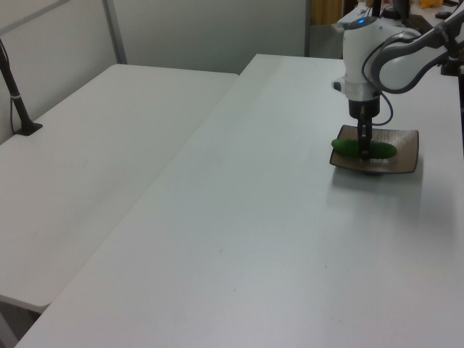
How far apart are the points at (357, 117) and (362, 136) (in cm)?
4.9
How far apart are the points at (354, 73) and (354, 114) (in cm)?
11.1
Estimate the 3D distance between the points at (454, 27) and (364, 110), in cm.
29.0
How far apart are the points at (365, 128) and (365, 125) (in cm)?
1.0
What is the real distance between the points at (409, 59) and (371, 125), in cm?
25.7
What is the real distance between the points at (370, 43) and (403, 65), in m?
0.121
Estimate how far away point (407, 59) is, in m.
0.891
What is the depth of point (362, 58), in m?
1.004
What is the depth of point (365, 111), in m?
1.086
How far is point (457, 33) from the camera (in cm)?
84.4
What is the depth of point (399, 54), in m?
0.898
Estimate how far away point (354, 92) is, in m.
1.061
